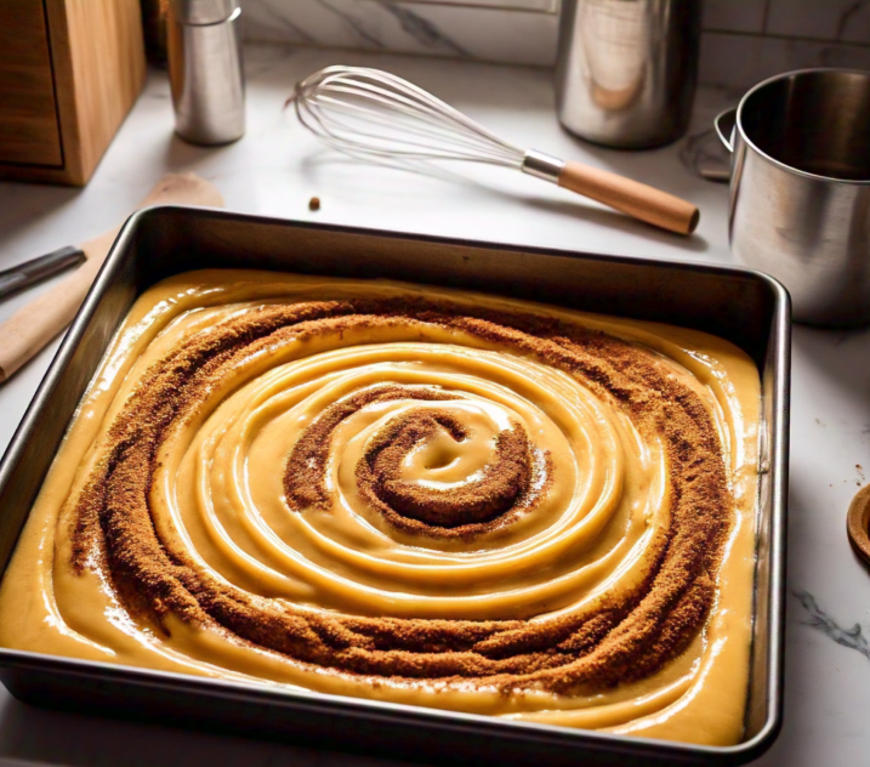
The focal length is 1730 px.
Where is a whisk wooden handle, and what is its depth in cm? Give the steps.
Pixel: (631, 197)
Edges: (562, 171), (697, 222)
Size in the image = √((697 - 562)² + (222 - 171)²) = 144 px
True size ≈ 7.9 cm
Distance = focal length × true size / size in the image = 1730 × 7.9 / 144 = 94.9 cm
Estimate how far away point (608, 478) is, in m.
0.795
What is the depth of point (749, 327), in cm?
84.9
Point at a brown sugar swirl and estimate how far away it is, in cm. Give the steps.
Pixel: (388, 638)
Edges: (87, 483), (723, 537)
Size in the image = √((723 - 87)² + (537 - 483)²) = 638 px
True size ≈ 28.4 cm
Distance = focal length × true size / size in the image = 1730 × 28.4 / 638 = 77.0 cm
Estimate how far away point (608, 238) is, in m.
0.956
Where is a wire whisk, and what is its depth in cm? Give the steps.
Pixel: (455, 136)
Edges: (295, 89), (695, 216)
Size in the image = √((695 - 295)² + (216 - 89)²) = 420 px
True size ≈ 24.7 cm
Distance = focal length × true size / size in the image = 1730 × 24.7 / 420 = 101.7 cm
